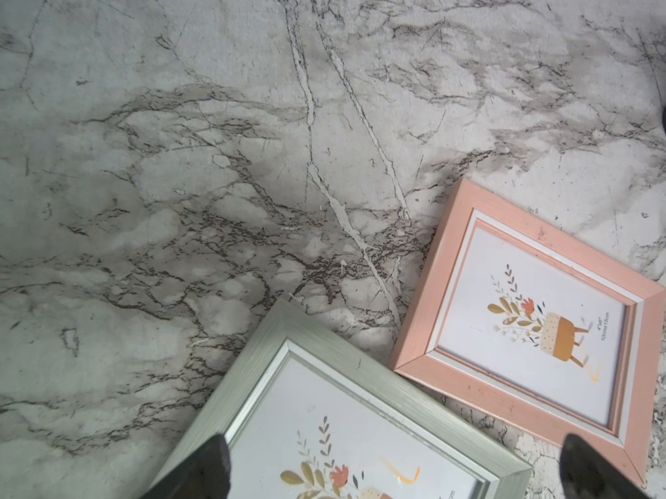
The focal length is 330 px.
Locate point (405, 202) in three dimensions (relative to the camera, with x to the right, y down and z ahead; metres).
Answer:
(0.057, -0.033, 0.247)

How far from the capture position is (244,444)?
19.9 centimetres

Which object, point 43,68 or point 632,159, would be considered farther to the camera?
point 632,159

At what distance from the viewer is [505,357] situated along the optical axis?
8.64 inches

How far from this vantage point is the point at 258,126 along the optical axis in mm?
251

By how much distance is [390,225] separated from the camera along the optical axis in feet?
0.793

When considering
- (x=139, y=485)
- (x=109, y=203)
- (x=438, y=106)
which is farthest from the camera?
(x=438, y=106)

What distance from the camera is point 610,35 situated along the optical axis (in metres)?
0.312

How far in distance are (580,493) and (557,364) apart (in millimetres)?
185

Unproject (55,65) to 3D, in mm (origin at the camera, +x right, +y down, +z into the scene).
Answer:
(-173, -109, 247)

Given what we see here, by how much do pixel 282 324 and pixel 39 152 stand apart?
0.176 metres

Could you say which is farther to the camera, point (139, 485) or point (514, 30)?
point (514, 30)

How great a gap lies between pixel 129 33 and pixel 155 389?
0.733 feet

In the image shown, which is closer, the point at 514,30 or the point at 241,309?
the point at 241,309

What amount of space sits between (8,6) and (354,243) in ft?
0.858

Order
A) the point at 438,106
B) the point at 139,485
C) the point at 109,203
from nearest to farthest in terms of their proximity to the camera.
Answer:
the point at 139,485
the point at 109,203
the point at 438,106

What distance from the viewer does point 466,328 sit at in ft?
0.725

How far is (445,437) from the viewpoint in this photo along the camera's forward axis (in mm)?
210

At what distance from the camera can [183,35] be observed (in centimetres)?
26.2

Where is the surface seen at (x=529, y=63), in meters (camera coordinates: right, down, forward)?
(0.186, -0.164, 0.291)

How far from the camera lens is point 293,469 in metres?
0.200

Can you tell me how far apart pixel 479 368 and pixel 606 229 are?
17.1cm

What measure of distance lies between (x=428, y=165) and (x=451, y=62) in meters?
0.099
